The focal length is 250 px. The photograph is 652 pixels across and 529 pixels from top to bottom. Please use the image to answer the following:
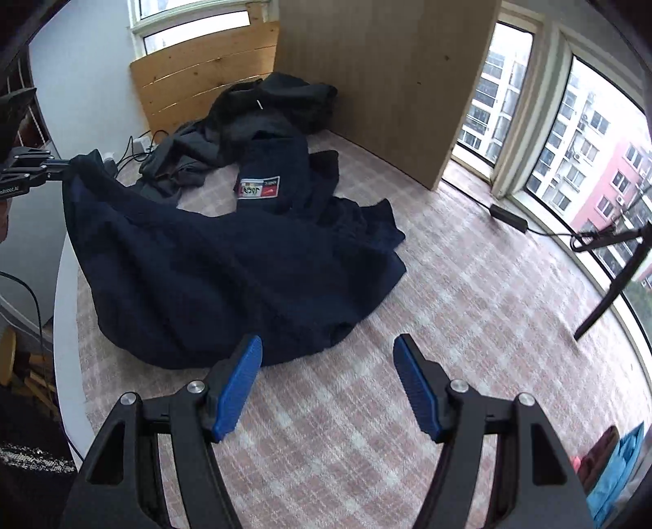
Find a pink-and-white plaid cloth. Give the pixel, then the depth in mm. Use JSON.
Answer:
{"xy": [468, 293], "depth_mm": 237}

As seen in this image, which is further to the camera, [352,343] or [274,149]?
[274,149]

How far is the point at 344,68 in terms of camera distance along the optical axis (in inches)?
13.37

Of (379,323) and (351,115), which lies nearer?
(379,323)

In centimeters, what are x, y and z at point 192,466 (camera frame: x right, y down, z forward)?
(-3.1, 4.6, 4.0)

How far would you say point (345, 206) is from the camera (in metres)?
0.283

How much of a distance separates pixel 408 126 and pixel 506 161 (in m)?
0.170

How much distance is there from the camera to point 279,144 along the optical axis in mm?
321

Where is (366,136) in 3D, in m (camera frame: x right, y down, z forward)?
(0.072, -0.241, 0.390)

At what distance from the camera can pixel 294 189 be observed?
293 mm

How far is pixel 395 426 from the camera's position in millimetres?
170

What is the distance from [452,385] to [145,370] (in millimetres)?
250

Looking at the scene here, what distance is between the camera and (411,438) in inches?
6.42

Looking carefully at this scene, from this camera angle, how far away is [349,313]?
0.686 feet

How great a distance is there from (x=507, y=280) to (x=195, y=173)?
18.60 inches

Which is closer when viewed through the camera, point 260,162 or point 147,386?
point 147,386

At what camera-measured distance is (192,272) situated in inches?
6.31

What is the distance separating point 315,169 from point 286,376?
0.269 m
